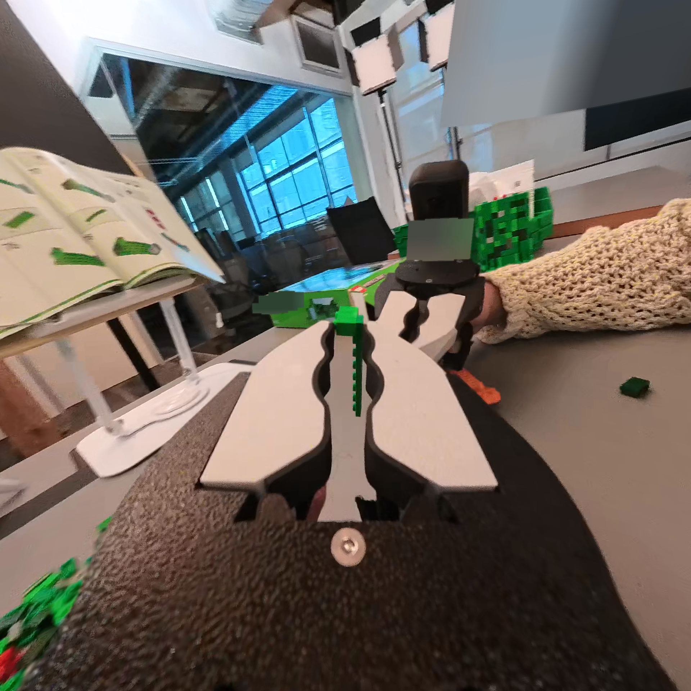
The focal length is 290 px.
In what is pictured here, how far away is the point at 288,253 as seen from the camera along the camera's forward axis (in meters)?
4.095

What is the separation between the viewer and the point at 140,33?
2087 millimetres

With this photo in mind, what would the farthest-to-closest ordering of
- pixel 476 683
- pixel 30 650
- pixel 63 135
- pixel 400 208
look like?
pixel 400 208
pixel 63 135
pixel 30 650
pixel 476 683

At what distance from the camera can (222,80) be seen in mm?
3584

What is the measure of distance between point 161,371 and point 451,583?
380.8 centimetres

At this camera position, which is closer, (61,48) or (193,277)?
(193,277)

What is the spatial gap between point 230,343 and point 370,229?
7.210 ft

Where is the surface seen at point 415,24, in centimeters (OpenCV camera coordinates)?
(81.8, -375.1, 338.9)

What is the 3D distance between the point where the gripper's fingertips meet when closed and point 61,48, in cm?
347.2

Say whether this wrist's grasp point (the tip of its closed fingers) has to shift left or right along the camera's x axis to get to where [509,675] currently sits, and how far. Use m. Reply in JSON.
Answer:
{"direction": "right", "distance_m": 0.020}

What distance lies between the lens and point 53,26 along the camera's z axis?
6.539ft

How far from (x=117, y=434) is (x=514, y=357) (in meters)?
0.474

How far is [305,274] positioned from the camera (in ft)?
12.815

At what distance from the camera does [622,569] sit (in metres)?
0.130

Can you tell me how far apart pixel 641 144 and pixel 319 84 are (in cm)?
339.9

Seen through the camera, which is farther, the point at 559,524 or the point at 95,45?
the point at 95,45

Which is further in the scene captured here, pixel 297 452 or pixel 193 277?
pixel 193 277

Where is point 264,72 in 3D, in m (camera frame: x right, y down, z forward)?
(-0.799, -2.691, 2.854)

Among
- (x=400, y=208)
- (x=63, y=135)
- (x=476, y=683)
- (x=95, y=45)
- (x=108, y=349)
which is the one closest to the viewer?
(x=476, y=683)

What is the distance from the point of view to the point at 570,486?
16.9cm

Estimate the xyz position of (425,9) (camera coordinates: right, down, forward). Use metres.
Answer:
(0.895, -3.752, 3.241)

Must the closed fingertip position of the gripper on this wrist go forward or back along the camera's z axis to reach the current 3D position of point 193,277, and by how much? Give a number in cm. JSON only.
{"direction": "forward", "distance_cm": 28.8}

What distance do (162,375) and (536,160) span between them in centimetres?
477.5

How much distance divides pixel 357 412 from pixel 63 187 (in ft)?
1.339

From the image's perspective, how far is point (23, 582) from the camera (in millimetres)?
210

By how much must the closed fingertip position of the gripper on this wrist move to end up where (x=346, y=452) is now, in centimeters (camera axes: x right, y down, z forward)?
(0.0, 9.9, 9.9)

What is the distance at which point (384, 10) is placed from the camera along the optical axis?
3306mm
